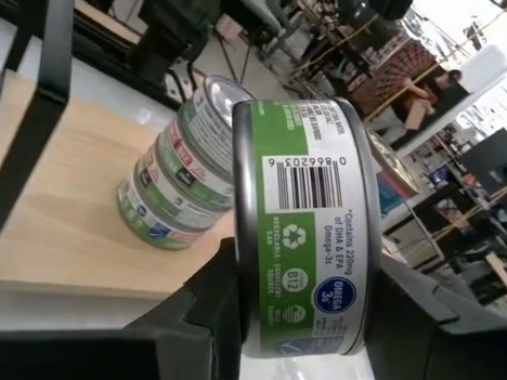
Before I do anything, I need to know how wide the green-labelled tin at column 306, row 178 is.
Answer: About 3.5 cm, judging by the image.
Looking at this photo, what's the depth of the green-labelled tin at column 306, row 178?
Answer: It's about 8.8 cm away.
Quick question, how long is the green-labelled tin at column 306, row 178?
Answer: 7.1 cm or so.
